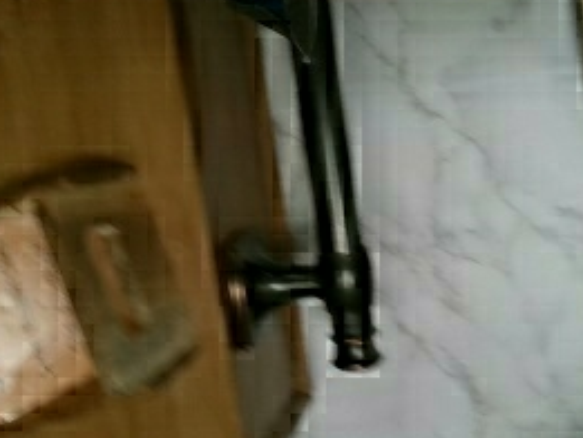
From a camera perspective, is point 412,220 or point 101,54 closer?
point 101,54

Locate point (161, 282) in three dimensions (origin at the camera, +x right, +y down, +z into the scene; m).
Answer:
(-0.050, 0.025, 0.273)

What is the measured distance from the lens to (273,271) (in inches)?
12.62

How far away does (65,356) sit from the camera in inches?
10.11

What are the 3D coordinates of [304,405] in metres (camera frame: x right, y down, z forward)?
(0.008, 0.105, 0.393)

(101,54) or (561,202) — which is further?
(561,202)

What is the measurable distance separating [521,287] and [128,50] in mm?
242

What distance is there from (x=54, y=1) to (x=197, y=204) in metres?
0.098

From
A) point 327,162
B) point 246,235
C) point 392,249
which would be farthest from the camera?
point 392,249

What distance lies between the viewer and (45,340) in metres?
0.256

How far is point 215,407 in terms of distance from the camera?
29.2cm

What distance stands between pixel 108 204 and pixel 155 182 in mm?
30

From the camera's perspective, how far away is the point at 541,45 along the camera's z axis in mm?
355

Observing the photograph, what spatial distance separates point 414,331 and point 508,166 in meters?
0.109

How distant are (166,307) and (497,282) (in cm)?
19.7

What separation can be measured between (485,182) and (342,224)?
0.107m

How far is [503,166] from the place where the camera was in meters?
0.370

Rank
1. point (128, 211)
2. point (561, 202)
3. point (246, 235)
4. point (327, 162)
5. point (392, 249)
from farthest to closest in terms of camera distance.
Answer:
1. point (392, 249)
2. point (561, 202)
3. point (246, 235)
4. point (327, 162)
5. point (128, 211)

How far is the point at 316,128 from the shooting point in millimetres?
307

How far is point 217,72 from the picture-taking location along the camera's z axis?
329mm

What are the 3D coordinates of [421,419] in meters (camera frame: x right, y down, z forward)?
(0.076, 0.117, 0.405)

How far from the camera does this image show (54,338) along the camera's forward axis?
0.841 feet

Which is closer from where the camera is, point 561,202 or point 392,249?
point 561,202
